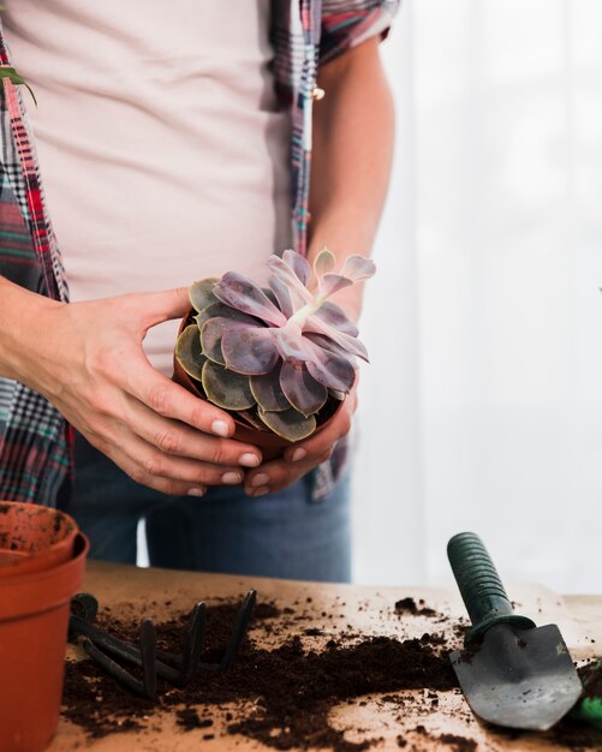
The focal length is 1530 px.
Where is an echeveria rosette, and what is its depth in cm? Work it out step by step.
Position in the image: (274, 342)
Edges: (204, 393), (373, 270)
Size in the image = √((373 − 204)² + (393 − 270)²) = 209 px
Physical size ≈ 16.6 cm
Depth = focal length × physical size ÷ size in the image = 1530 × 16.6 ÷ 209 = 121.5 cm
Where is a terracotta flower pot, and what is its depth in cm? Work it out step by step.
Position in the image: (242, 428)
Edges: (173, 364), (314, 435)
Size in the image = √((314 − 173)² + (435 − 364)²) = 158 px
Physical size ≈ 13.0 cm
Depth = focal length × physical size ÷ size in the image = 1530 × 13.0 ÷ 158 = 125.9 cm
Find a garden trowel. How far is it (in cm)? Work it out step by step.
Position in the image: (507, 650)
Edges: (454, 537), (543, 729)
Size in the image = √((543 − 454)² + (729 − 537)²) = 212 px
Physical size ≈ 16.8 cm
Depth = focal length × physical size ÷ size in the image = 1530 × 16.8 ÷ 212 = 121.2 cm
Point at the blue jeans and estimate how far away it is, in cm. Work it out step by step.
Position in the image: (213, 524)
Edges: (71, 505), (350, 545)
Size in the image = √((350 − 71)² + (545 − 505)²) = 282 px
Physical size ≈ 30.3 cm
Depth = focal length × physical size ÷ size in the image = 1530 × 30.3 ÷ 282 = 164.4 cm
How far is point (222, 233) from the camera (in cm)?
159.1
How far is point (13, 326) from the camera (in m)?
1.335
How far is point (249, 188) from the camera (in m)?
1.620
